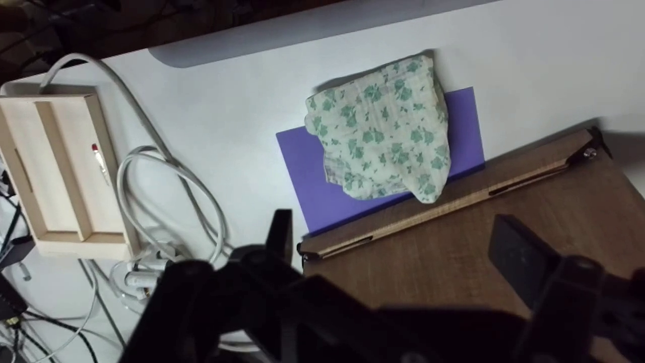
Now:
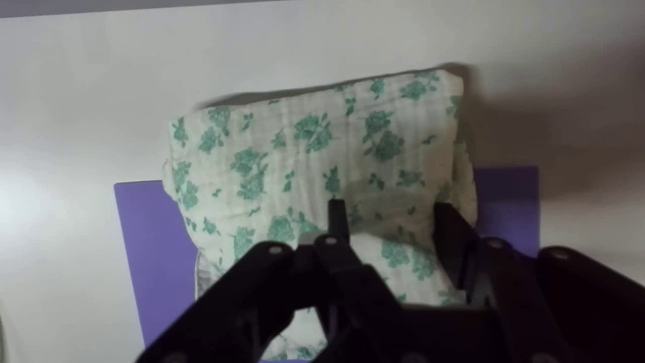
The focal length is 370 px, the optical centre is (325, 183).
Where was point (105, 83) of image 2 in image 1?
[264, 86]
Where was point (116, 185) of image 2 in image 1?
[276, 133]
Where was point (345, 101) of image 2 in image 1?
[383, 76]
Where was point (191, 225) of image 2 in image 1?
[325, 143]
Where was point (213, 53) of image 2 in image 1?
[316, 62]
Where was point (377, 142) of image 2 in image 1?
[401, 93]
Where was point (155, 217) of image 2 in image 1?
[299, 145]
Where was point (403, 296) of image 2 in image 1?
[420, 152]
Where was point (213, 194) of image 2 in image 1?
[335, 128]
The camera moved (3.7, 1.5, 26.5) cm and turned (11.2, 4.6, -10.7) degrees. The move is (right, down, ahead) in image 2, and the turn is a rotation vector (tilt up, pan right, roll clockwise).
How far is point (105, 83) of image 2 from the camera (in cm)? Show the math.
Same point in image 1: (264, 86)
Lens distortion: small
Without the rotation = (264, 86) rotated by (-11.2, -4.6, 10.7) degrees = (248, 147)
Shift in x = 248 − 105 = 143 px
Pixels from centre = 248 − 325 = -77 px
Depth = (focal length × move right − pixels from centre × move ahead) ÷ shift = (370 × 3.7 − (-77) × 26.5) ÷ 143 = (1369 − (-2040.5)) ÷ 143 = 3409.5 ÷ 143 = 23.8 cm
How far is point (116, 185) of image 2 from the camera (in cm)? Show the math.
Same point in image 1: (276, 133)
Lens distortion: small
Without the rotation = (276, 133) rotated by (-11.2, -4.6, 10.7) degrees = (250, 194)
Shift in x = 250 − 116 = 134 px
Pixels from centre = 250 − 325 = -75 px
Depth = (focal length × move right − pixels from centre × move ahead) ÷ shift = (370 × 3.7 − (-75) × 26.5) ÷ 134 = (1369 − (-1987.5)) ÷ 134 = 3356.5 ÷ 134 = 25.0 cm
